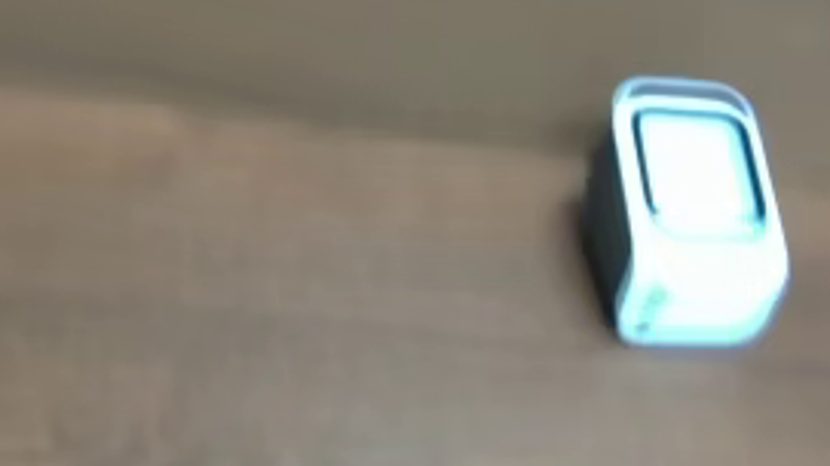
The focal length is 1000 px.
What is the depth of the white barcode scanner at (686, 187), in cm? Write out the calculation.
Actual span ~ 15.2 cm
Edges: (686, 81), (686, 344)
Apparent span = 344 - 81 = 263 px
Distance = focal length * actual span / apparent span = 1000 * 15.2 / 263 = 57.8 cm
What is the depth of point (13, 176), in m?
0.577
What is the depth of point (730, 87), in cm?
63.4
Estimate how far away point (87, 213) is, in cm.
56.4
